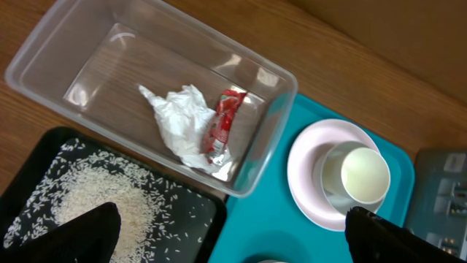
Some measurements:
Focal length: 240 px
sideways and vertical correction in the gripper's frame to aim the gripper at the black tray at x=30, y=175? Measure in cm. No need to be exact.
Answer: Left: 28 cm and down: 12 cm
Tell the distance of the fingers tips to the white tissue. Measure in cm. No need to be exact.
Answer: 27 cm
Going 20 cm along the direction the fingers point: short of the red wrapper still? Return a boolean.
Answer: True
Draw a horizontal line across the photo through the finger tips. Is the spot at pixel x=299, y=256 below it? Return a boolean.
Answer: True
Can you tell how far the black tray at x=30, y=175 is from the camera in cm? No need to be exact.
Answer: 32 cm
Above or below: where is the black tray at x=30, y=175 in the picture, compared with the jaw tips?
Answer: Above
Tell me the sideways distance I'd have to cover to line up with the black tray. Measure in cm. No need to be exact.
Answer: Left: 28 cm
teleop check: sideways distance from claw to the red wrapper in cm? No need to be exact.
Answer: Left: 3 cm
